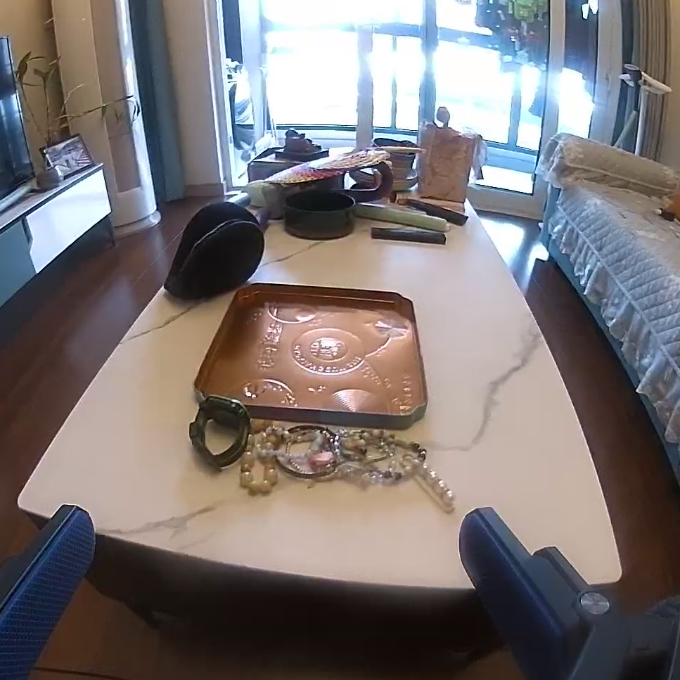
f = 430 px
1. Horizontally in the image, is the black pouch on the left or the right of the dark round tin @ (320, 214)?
left
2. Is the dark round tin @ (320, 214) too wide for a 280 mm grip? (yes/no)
No.
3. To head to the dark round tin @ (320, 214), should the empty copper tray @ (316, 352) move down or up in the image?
up
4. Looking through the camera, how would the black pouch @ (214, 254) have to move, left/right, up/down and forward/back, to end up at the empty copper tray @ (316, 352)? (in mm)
right by 137, down by 144 and back by 53
